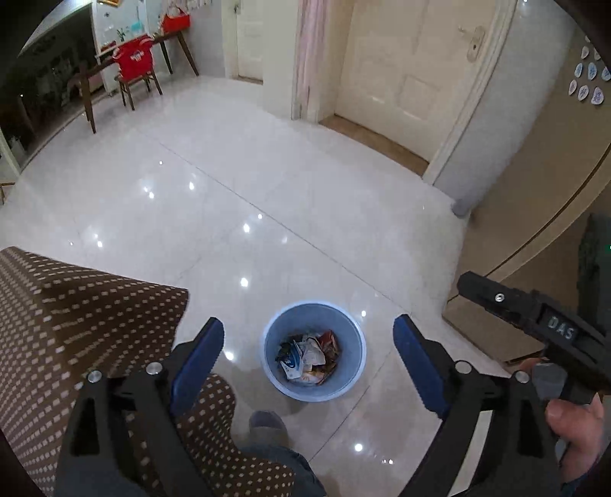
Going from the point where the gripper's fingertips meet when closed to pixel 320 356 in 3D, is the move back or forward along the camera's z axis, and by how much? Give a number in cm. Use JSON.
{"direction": "forward", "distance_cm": 50.3}

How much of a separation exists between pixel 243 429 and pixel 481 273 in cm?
93.8

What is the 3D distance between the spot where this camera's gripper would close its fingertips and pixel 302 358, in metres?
0.57

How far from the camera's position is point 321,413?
619 millimetres

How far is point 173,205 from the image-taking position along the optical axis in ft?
3.19

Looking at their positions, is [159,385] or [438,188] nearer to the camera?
[159,385]

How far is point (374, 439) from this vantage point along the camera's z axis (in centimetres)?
57.6

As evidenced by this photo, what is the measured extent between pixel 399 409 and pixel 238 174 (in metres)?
1.23

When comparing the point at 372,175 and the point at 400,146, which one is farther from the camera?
the point at 400,146

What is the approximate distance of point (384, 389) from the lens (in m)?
0.67

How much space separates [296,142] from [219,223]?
69.1 centimetres

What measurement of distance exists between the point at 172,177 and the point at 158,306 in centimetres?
113.9

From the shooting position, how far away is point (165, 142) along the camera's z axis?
4.079ft

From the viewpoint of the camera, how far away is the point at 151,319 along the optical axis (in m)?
0.19

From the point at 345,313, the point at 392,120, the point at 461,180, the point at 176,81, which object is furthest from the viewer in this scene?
the point at 176,81

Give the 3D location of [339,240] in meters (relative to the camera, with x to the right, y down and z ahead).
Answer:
(0.127, -0.062, 0.946)

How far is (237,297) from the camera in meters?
0.79

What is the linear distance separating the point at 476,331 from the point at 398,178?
882mm

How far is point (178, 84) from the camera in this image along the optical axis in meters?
1.89

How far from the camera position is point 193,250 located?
86.5cm

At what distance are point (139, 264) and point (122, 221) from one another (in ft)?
1.08

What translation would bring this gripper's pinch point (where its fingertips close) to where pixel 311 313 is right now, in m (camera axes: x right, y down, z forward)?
(0.008, 0.111, 0.451)

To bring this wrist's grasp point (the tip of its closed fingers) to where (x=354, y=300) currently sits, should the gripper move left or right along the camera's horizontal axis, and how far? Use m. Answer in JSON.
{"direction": "right", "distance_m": 0.169}

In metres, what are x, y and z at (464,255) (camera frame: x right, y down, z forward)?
(0.723, 0.000, 0.910)

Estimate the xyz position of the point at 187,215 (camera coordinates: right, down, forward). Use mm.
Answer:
(-539, -181, 949)

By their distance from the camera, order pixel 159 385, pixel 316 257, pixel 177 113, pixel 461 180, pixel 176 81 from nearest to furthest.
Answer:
pixel 159 385 → pixel 316 257 → pixel 461 180 → pixel 177 113 → pixel 176 81

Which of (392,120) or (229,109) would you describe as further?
(229,109)
